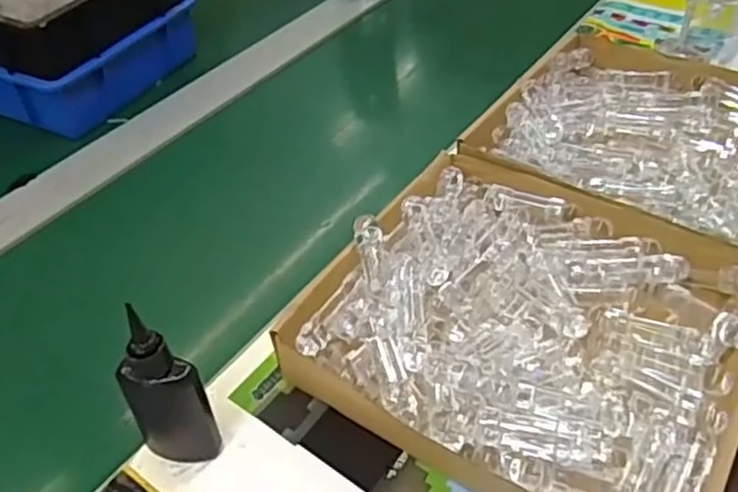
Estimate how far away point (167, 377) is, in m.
0.459
